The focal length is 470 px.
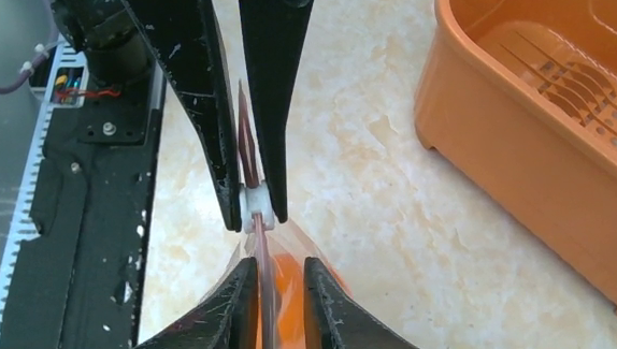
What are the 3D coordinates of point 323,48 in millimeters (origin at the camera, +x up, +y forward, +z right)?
(153, 580, 17)

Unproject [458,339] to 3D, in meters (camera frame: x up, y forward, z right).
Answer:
(-0.151, 0.418, 0.137)

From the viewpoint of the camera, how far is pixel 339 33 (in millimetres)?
594

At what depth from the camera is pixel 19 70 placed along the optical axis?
527mm

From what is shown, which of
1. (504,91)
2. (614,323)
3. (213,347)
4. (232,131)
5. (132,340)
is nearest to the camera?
(213,347)

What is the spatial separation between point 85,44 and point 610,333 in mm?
565

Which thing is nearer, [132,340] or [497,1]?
[132,340]

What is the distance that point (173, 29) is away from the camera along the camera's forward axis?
10.1cm

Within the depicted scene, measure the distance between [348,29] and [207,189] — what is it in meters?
0.28

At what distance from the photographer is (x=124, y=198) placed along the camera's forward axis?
46.1cm

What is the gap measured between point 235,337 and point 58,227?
42.1cm

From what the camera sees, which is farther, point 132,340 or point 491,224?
point 491,224

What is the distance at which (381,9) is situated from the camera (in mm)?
620

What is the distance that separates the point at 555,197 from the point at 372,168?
17.7cm

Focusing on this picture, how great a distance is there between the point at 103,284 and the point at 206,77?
0.37 metres

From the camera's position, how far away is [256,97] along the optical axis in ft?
0.39

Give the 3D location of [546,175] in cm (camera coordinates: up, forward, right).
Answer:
(-0.1, 38.5, 19.4)

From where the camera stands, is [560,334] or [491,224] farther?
[491,224]

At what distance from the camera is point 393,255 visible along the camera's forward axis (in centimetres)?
45.5

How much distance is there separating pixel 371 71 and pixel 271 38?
0.48m

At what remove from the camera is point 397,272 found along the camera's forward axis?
0.45 metres

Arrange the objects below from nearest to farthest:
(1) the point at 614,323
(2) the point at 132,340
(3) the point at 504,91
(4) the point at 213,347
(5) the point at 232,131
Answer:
(4) the point at 213,347 < (5) the point at 232,131 < (3) the point at 504,91 < (2) the point at 132,340 < (1) the point at 614,323

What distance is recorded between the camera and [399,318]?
424 millimetres
